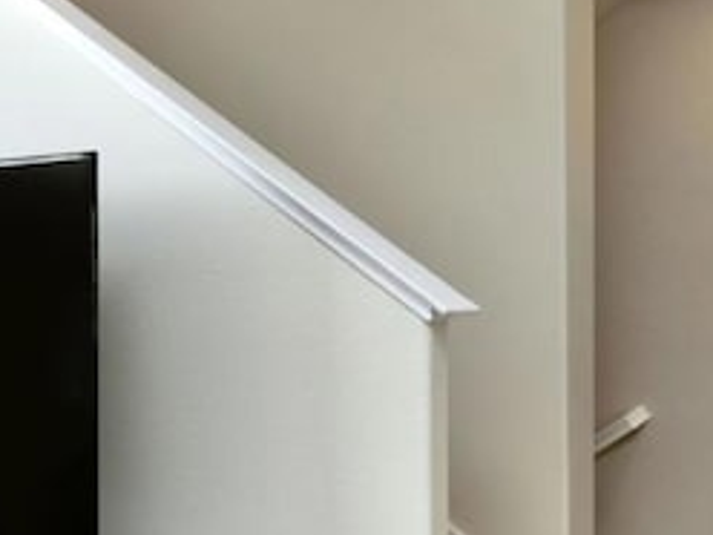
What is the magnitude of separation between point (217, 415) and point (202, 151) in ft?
1.80

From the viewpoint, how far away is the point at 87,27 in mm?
2495

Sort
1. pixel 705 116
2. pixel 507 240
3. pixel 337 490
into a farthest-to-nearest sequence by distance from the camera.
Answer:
1. pixel 705 116
2. pixel 507 240
3. pixel 337 490

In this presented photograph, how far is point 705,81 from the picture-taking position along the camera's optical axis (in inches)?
151

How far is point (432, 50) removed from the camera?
326 cm

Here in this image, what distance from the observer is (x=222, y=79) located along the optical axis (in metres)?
3.58

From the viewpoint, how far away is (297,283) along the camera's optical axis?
224 centimetres

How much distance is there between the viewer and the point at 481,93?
10.5 ft

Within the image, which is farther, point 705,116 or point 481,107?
point 705,116

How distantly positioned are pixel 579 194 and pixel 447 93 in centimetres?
46

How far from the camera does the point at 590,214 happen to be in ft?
10.9

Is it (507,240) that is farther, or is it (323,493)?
(507,240)

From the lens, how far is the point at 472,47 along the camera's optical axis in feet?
10.5

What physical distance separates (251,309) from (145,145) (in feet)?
1.44

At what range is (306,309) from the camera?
7.31ft

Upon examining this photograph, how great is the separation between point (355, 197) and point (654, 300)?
1.20 meters

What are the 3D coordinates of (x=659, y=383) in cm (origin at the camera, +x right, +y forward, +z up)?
(102, 390, -40)

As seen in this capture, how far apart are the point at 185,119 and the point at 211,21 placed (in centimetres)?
138

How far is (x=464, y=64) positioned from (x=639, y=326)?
49.0 inches

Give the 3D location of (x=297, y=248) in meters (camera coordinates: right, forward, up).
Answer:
(-0.12, 2.24, 0.04)

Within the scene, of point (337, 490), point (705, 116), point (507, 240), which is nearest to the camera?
point (337, 490)

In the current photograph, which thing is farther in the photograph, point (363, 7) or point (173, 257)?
point (363, 7)

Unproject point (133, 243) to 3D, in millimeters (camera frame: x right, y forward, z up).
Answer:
(-479, 2394, 52)
